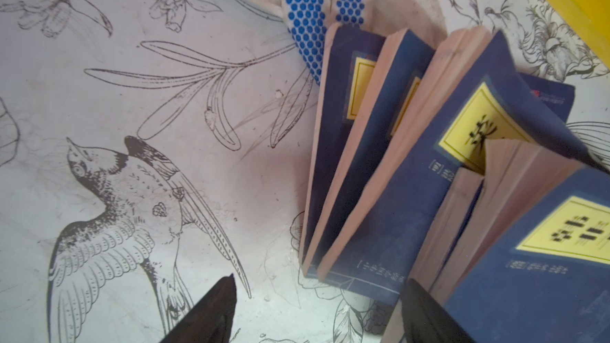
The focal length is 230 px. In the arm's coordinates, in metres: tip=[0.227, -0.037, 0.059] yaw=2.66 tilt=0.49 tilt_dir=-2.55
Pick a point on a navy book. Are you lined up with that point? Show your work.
Navy book: at (492, 106)
Where the gripper would land: (293, 242)
Gap right in the image ≈ 0.084 m
Gap up in the image ≈ 0.073 m
Image right, in the arm's axes = (cos(yaw), sin(yaw)) = (cos(2.66), sin(2.66)) = (-0.886, 0.463)
Image up, in the arm's axes = (-sin(yaw), cos(yaw)) = (-0.463, -0.886)
Move = gap right × image right + gap up × image up = 0.084 × (-0.886, 0.463) + 0.073 × (-0.463, -0.886) = (-0.108, -0.026) m
New position = tip + move = (0.227, -0.037) + (-0.108, -0.026) = (0.119, -0.063) m
Length of the move = √((-0.108)² + (-0.026)²) = 0.111 m
Lined up (within 0.02 m)? 0.111 ≥ 0.02, so no
